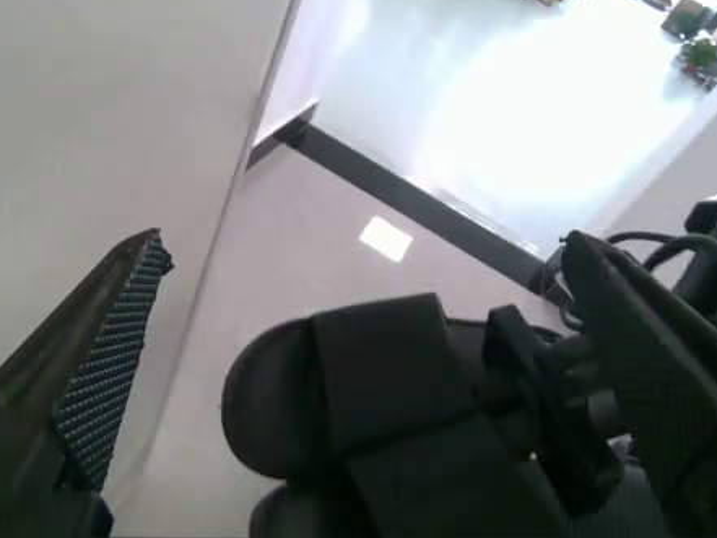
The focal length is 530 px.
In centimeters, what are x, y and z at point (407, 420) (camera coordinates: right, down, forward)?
(2.3, 7.4, 26.0)

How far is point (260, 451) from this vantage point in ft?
0.860

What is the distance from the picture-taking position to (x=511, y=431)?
26.2 cm

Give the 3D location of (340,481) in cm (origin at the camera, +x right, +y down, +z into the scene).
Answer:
(-0.9, 10.4, 25.8)

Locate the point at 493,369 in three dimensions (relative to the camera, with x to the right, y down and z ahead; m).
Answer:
(0.071, 0.053, 0.285)

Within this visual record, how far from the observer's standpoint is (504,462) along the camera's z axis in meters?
0.246

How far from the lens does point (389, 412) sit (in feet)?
0.861

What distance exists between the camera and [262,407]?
0.271m

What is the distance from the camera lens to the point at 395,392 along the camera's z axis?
0.268 meters

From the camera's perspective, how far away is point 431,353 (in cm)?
28.0

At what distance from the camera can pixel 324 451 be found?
263mm

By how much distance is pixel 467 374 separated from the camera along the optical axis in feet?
0.919
